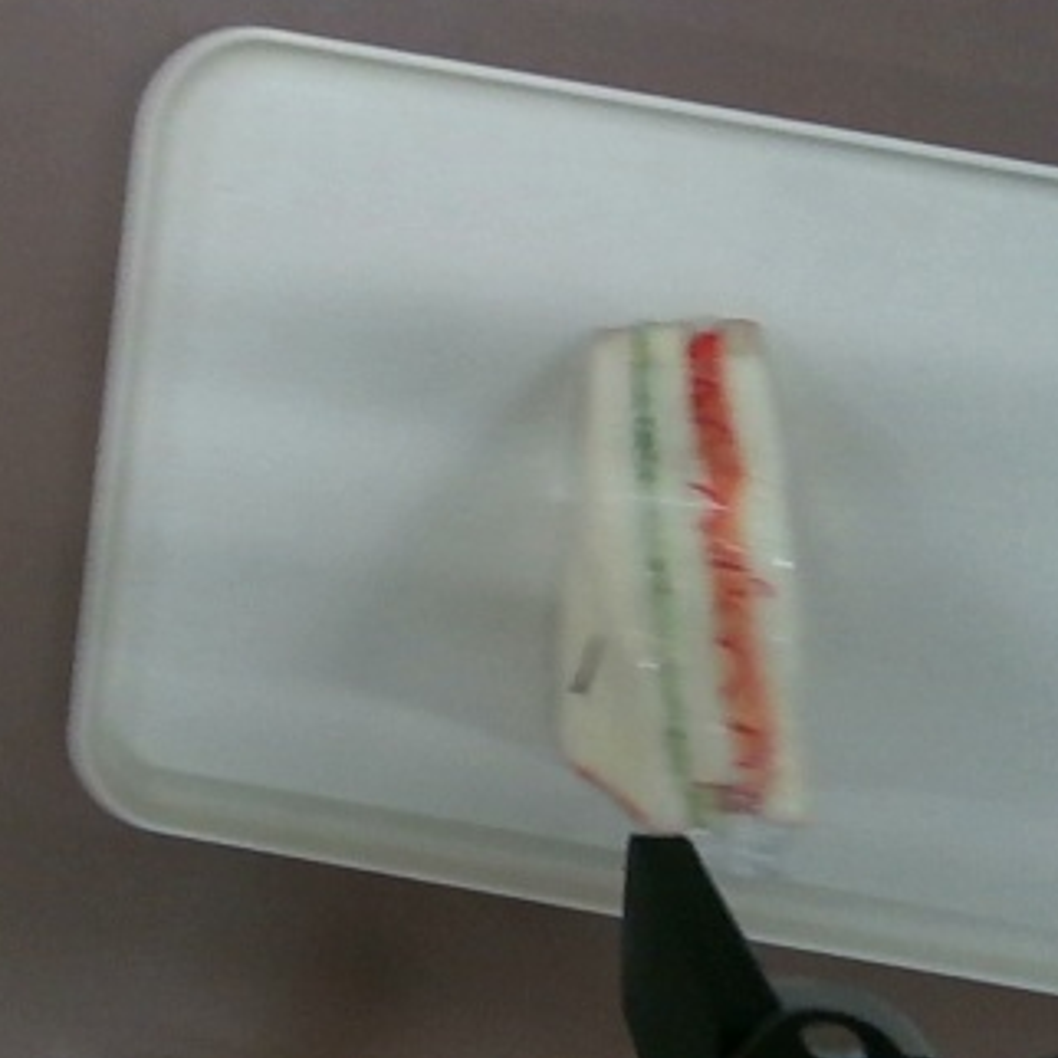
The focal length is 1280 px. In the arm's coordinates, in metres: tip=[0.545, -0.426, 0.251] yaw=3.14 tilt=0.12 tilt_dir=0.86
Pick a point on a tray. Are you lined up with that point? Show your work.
Tray: at (346, 363)
Going straight down, the gripper lands at: (373, 408)
Gap right in the image ≈ -0.008 m
Gap up in the image ≈ 0.014 m
Image right, in the arm's axes = (cos(yaw), sin(yaw)) = (cos(3.14), sin(3.14)) = (-1.000, 0.002)
Image up, in the arm's axes = (-sin(yaw), cos(yaw)) = (-0.002, -1.000)
Move = gap right · image right + gap up · image up = -0.008 · (-1.000, 0.002) + 0.014 · (-0.002, -1.000) = (0.008, -0.014) m
New position = tip + move = (0.545, -0.426) + (0.008, -0.014) = (0.553, -0.440) m
Distance to move = √(0.008² + (-0.014)²) = 0.016 m
Lined up (within 0.02 m)? 0.016 < 0.02, so yes
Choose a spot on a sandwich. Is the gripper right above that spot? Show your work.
Sandwich: at (688, 573)
Going straight down, the gripper lands at: (373, 408)
Gap right in the image ≈ 0.091 m
Gap up in the image ≈ -0.037 m
Image right, in the arm's axes = (cos(yaw), sin(yaw)) = (cos(3.14), sin(3.14)) = (-1.000, 0.002)
Image up, in the arm's axes = (-sin(yaw), cos(yaw)) = (-0.002, -1.000)
Move = gap right · image right + gap up · image up = 0.091 · (-1.000, 0.002) + (-0.037) · (-0.002, -1.000) = (-0.091, 0.037) m
New position = tip + move = (0.545, -0.426) + (-0.091, 0.037) = (0.454, -0.389) m
Distance to move = √((-0.091)² + 0.037²) = 0.098 m
Lined up (within 0.02 m)? 0.098 ≥ 0.02, so no
